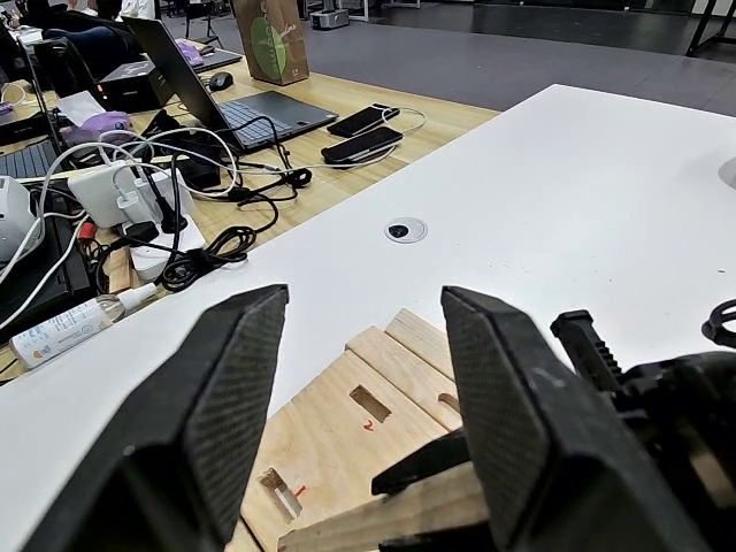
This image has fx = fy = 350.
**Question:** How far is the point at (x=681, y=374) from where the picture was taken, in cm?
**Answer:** Looks like 8.7 cm.

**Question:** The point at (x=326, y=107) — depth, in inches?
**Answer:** Depth: 36.3 in.

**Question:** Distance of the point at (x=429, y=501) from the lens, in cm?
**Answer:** 10.3 cm, roughly.

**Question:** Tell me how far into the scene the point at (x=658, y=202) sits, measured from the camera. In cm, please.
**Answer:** Depth: 48.3 cm.

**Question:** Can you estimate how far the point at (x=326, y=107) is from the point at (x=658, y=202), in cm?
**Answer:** Straight line: 76.0 cm.

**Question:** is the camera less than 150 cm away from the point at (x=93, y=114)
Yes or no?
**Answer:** Yes.

